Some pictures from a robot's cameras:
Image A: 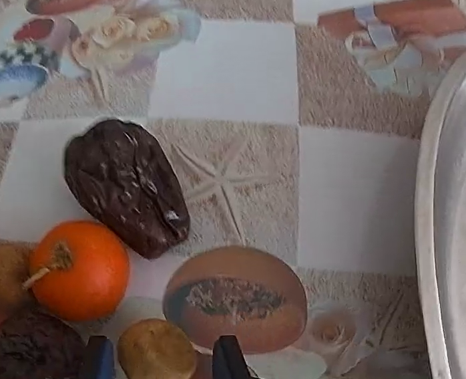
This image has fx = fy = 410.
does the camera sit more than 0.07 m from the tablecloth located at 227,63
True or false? True.
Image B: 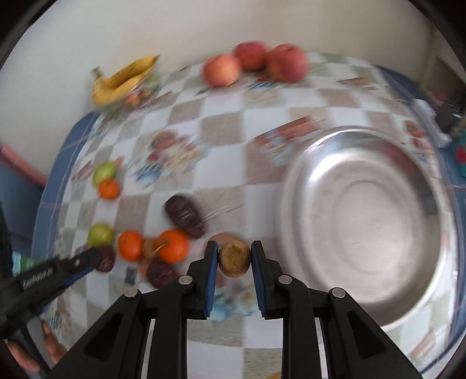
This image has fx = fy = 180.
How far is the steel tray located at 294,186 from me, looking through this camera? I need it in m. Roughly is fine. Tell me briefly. Maybe 0.16 m.
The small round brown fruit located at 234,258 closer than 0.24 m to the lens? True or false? True.
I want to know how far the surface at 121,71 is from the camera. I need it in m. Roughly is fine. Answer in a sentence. I'd say 0.28 m.
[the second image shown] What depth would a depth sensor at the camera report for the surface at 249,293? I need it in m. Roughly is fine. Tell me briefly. 0.16 m from the camera.
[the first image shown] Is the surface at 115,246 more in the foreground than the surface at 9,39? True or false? True.
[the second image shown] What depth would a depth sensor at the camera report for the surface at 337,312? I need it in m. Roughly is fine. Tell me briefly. Around 0.05 m.
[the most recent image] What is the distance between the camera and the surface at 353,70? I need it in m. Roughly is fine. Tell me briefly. Roughly 0.25 m.
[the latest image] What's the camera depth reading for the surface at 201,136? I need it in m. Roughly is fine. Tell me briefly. Close to 0.24 m.
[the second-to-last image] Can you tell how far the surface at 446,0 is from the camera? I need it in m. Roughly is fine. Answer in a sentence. Its depth is about 0.20 m.
